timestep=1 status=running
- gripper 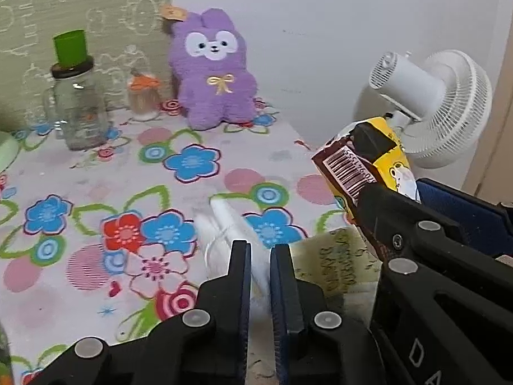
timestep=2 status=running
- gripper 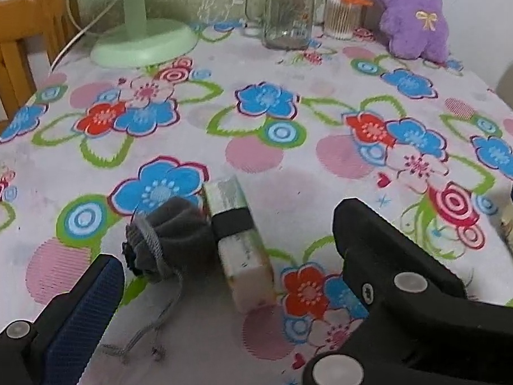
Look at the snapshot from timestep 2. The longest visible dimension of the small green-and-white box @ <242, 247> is 8.4cm.
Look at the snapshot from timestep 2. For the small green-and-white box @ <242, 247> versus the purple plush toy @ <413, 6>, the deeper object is the purple plush toy.
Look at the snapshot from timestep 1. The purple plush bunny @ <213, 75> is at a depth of 54.9cm.
